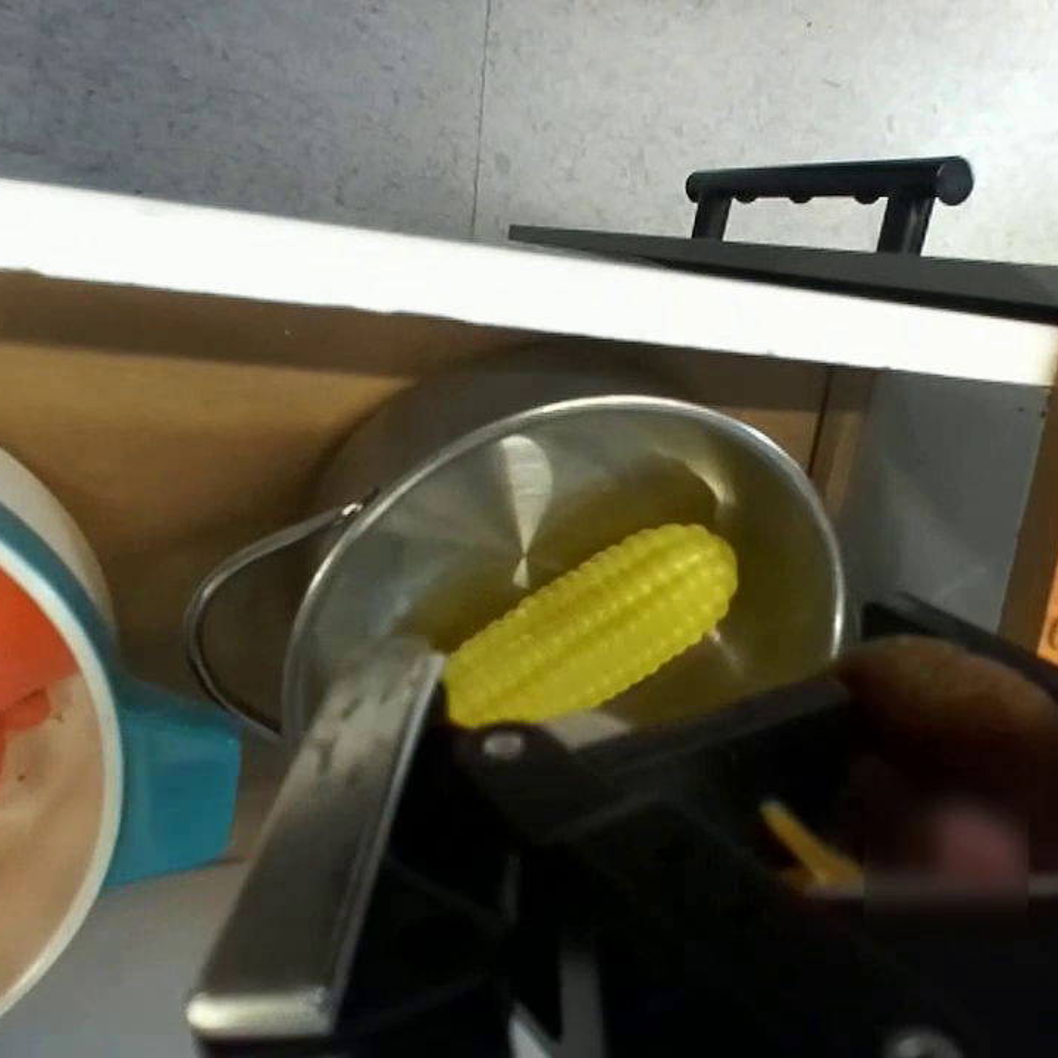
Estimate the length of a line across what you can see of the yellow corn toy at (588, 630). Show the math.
Real size ≈ 3.2 cm
Edge pixels: (557, 577), (625, 692)
Size in the image = sqrt((625 - 557)^2 + (692 - 577)^2) = 134 px
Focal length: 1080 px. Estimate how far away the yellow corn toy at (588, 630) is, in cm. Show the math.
Distance = focal length * real size / size in the image = 1080 * 3.2 / 134 = 25.8 cm
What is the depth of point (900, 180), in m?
0.370
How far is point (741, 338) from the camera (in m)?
0.188
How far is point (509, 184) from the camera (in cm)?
71.9
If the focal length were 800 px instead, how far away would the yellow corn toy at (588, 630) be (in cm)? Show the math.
Distance = focal length * real size / size in the image = 800 * 3.2 / 134 = 19.1 cm
